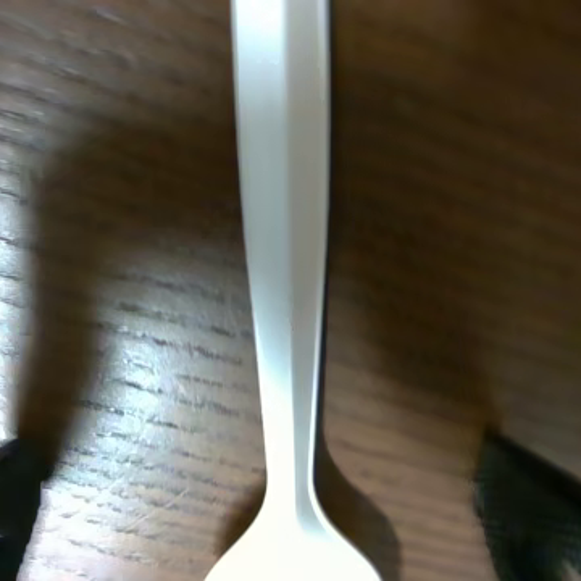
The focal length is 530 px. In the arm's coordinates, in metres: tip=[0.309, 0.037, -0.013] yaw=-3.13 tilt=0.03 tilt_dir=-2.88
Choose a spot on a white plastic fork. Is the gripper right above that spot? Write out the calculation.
White plastic fork: pixel (292, 547)
Spot straight below the gripper: (245, 469)
Error right in the picture ≈ 0.009 m
Error up in the picture ≈ -0.014 m
Picture right, in the arm's axes = (cos(yaw), sin(yaw)) = (cos(-3.13), sin(-3.13)) = (-1.000, -0.012)
Picture up, in the arm's axes = (-sin(yaw), cos(yaw)) = (0.012, -1.000)
Move = error right × picture right + error up × picture up = 0.009 × (-1.000, -0.012) + (-0.014) × (0.012, -1.000) = (-0.009, 0.014) m
Target = tip + move = (0.309, 0.037) + (-0.009, 0.014) = (0.300, 0.051) m
Length of the move = √((-0.009)² + 0.014²) = 0.017 m
Lined up (within 0.02 m)? 0.017 < 0.02, so yes
